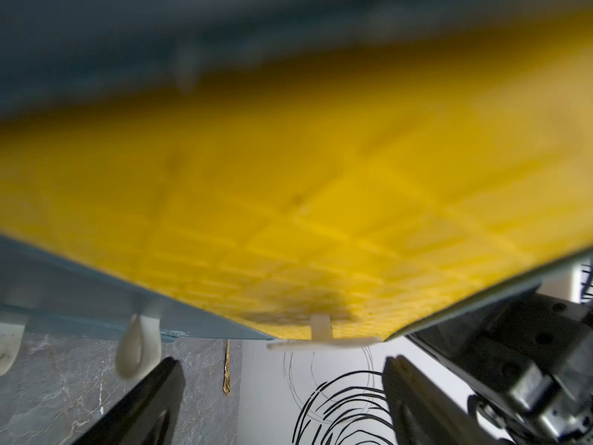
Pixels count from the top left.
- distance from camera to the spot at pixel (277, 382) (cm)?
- Around 54.1 cm.
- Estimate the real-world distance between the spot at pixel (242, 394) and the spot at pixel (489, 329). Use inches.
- Around 20.9 in.
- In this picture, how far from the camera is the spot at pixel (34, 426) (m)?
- Around 0.150 m.
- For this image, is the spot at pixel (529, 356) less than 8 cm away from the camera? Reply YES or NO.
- NO.
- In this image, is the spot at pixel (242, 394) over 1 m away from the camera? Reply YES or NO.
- NO.
